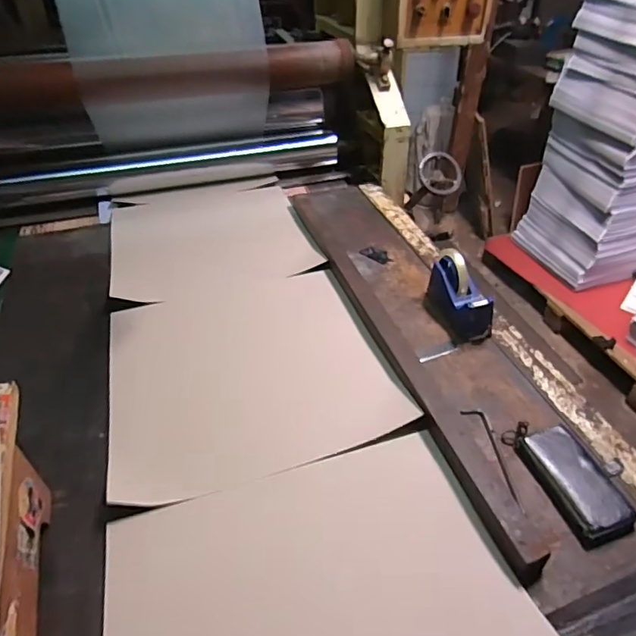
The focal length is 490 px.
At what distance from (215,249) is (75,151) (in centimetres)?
46.0

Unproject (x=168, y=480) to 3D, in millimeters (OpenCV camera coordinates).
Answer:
(-213, 233, 727)

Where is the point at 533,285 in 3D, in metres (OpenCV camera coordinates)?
(1.006, -0.152, 2.217)

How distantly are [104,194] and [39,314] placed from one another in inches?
18.09

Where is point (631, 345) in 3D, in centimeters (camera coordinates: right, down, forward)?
(121.5, 10.7, 182.8)

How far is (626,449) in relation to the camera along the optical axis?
694 mm

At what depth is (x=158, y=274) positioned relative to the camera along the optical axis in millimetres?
1085

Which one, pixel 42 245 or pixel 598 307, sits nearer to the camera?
pixel 42 245

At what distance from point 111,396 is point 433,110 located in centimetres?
241.3

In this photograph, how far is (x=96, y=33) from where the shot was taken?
1079 mm

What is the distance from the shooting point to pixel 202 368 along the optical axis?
0.91 metres

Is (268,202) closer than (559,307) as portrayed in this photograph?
Yes

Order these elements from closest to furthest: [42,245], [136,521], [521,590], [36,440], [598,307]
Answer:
[521,590]
[136,521]
[36,440]
[42,245]
[598,307]

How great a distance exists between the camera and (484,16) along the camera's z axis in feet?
4.32

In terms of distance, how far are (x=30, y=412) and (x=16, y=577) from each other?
0.34m

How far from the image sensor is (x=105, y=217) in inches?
50.13

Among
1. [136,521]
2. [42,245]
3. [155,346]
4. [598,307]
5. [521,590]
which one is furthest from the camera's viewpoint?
[598,307]

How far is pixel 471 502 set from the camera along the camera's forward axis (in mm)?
645

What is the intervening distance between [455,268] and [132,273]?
0.68 m

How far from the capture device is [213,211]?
1299 millimetres

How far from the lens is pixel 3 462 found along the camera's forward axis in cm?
58.0

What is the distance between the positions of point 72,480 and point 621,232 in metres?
2.09

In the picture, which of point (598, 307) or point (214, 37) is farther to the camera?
point (598, 307)
